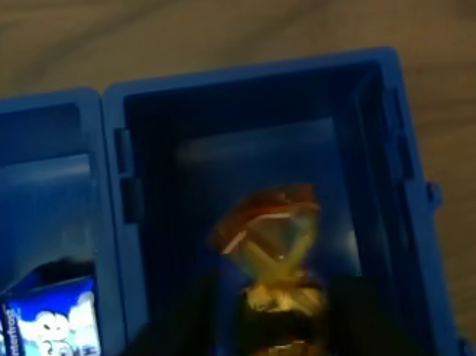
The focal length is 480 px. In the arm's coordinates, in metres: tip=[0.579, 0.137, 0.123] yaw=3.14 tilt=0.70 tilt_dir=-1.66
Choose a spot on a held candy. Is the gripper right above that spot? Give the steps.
Held candy: pixel (274, 251)
Where the gripper would land: (283, 270)
Offset right in the picture ≈ -0.003 m
Offset up in the picture ≈ 0.005 m
Picture right, in the arm's axes = (cos(yaw), sin(yaw)) = (cos(3.14), sin(3.14)) = (-1.000, 0.002)
Picture up, in the arm's axes = (-sin(yaw), cos(yaw)) = (-0.002, -1.000)
Move = offset right × picture right + offset up × picture up = -0.003 × (-1.000, 0.002) + 0.005 × (-0.002, -1.000) = (0.003, -0.005) m
Goal = tip + move = (0.579, 0.137) + (0.003, -0.005) = (0.582, 0.132) m
Length of the move = √(0.003² + (-0.005)²) = 0.006 m
Lined up (within 0.02 m)? 0.006 < 0.02, so yes
